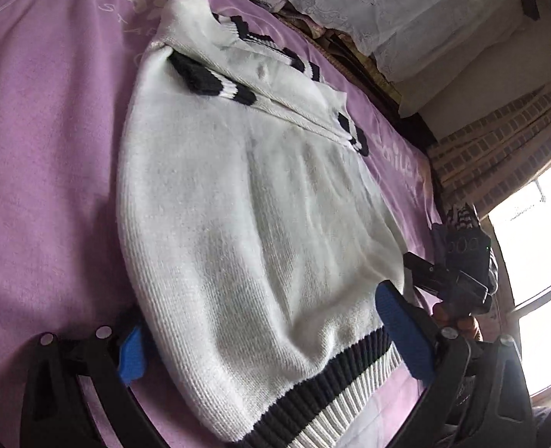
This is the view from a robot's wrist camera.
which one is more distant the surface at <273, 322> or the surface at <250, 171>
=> Of the surface at <273, 322> and the surface at <250, 171>, the one sitting further away is the surface at <250, 171>.
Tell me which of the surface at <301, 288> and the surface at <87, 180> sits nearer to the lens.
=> Of the surface at <301, 288> and the surface at <87, 180>, the one in front from the camera's view is the surface at <87, 180>.
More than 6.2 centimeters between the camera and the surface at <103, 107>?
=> yep
